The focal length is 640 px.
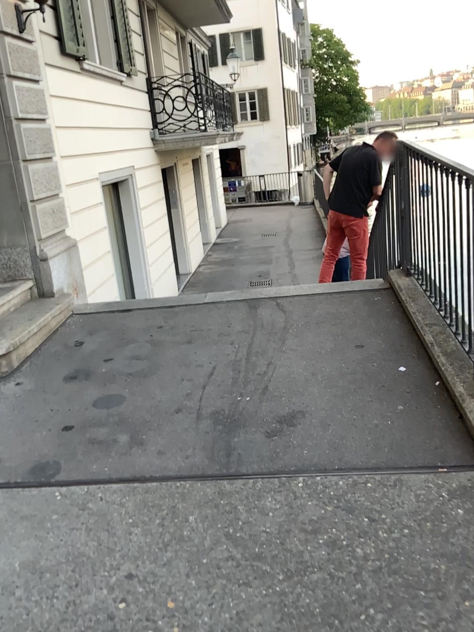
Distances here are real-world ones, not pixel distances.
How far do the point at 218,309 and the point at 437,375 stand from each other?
1.91 meters

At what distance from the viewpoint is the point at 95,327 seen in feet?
16.1

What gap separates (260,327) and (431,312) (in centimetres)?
118

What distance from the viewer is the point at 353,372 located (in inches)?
144

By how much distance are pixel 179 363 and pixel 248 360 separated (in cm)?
44

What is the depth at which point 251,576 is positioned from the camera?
7.14 ft

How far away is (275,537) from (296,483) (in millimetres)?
373

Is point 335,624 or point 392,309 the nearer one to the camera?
point 335,624

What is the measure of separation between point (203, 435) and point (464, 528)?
1308 mm

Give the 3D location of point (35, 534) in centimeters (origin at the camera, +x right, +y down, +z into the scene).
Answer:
(-78, 85, 252)

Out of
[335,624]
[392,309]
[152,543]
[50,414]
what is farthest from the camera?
[392,309]

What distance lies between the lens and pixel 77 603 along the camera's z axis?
2.13 metres

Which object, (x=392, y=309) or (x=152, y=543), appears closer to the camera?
(x=152, y=543)

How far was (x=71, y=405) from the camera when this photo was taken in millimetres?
3612

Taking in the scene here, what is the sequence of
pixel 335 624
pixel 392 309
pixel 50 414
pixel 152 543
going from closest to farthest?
pixel 335 624 → pixel 152 543 → pixel 50 414 → pixel 392 309

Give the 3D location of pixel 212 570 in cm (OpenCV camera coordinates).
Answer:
(-9, 88, 223)

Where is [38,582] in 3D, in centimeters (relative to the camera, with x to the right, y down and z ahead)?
(-69, 92, 225)

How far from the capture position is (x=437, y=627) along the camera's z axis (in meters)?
1.89

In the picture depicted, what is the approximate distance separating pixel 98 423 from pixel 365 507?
1521mm

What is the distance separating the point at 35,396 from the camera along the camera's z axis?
3795 millimetres

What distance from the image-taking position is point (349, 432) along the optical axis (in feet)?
10.0

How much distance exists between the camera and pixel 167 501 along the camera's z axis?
2662 mm
